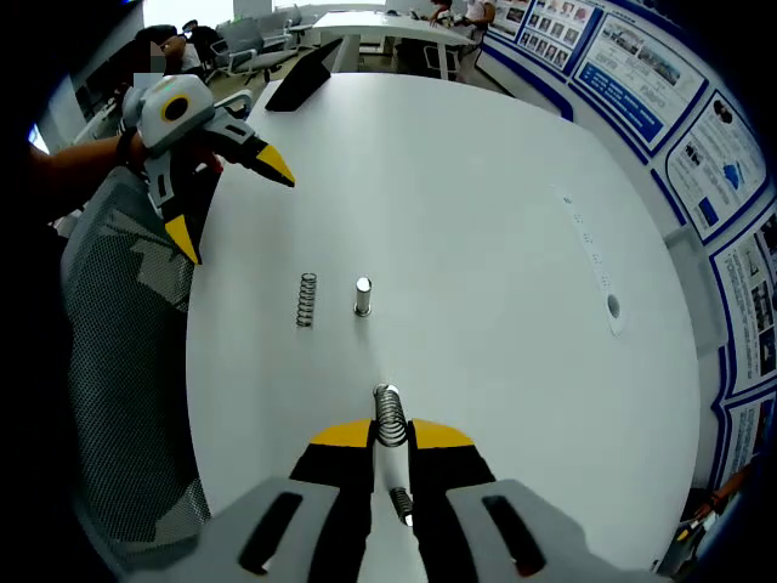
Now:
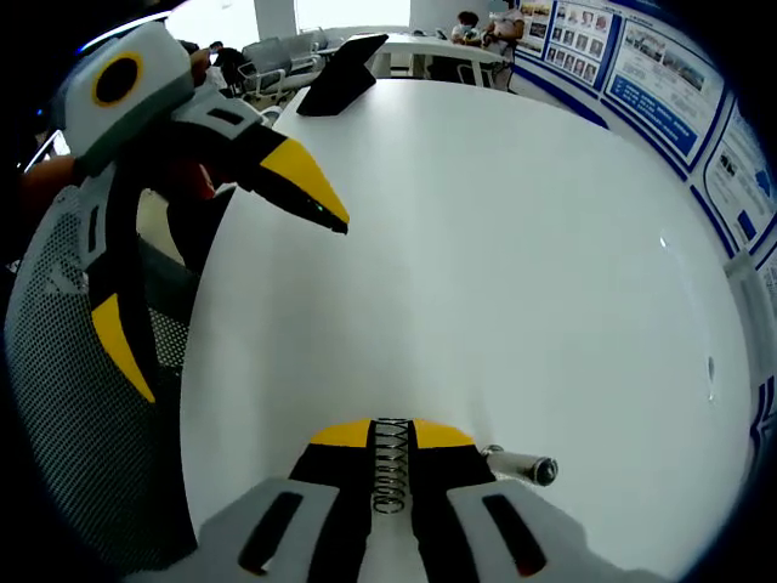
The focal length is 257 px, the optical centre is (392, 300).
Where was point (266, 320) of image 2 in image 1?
[248, 241]
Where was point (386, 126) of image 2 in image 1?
[329, 121]
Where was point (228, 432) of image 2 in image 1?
[222, 303]
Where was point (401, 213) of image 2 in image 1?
[327, 181]
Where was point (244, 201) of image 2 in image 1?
[232, 176]
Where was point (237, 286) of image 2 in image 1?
[230, 225]
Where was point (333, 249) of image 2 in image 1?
[286, 203]
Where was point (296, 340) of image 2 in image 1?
[264, 249]
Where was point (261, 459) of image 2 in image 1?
[240, 314]
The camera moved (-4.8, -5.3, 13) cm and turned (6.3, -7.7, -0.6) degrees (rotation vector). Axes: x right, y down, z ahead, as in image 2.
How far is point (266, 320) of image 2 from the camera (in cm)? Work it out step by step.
Match in image 1: (248, 241)
Lens distortion: too large to triangulate
Depth by eye ≈ 15.2 cm
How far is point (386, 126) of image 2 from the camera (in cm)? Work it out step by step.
Match in image 1: (329, 121)
Lens distortion: too large to triangulate
Depth by eye ≈ 27.0 cm
